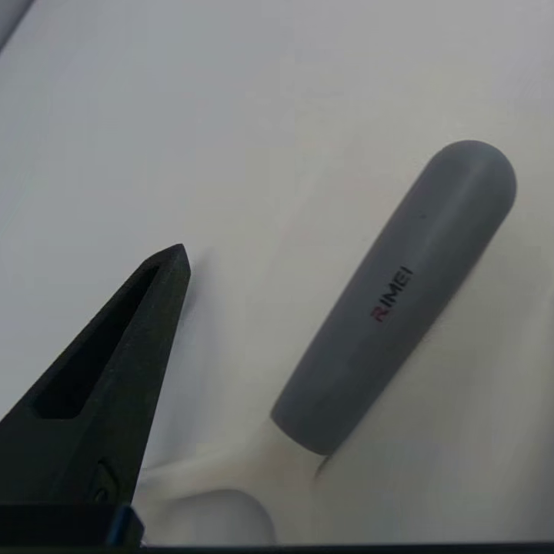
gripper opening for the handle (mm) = 23
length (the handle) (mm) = 88
